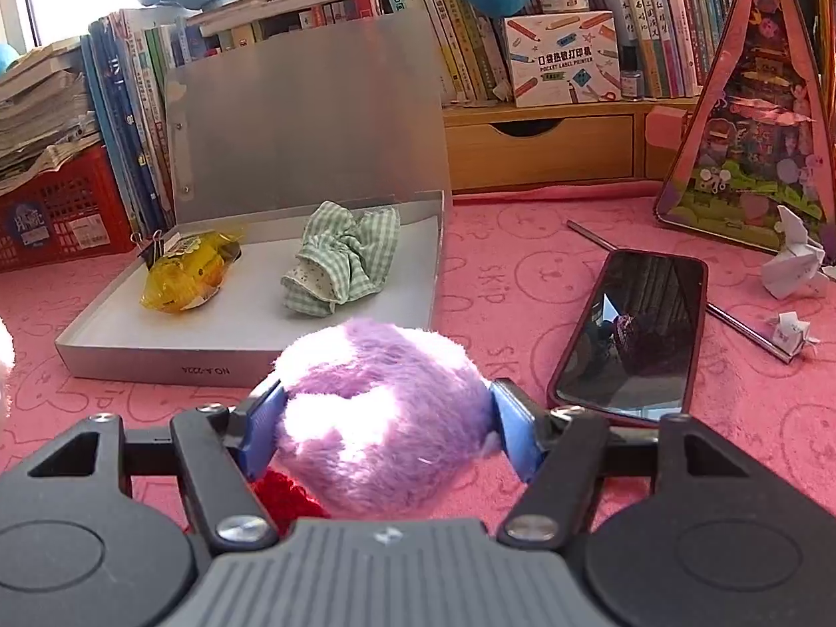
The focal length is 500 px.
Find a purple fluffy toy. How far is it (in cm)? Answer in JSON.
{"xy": [382, 415], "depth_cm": 11.6}
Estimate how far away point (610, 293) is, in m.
0.31
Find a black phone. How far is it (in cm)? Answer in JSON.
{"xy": [634, 335], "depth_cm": 27.0}
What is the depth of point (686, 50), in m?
0.44
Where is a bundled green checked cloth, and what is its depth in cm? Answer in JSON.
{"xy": [344, 258], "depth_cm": 36.3}
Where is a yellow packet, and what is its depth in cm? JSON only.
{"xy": [192, 272], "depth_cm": 40.1}
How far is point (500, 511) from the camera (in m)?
0.20
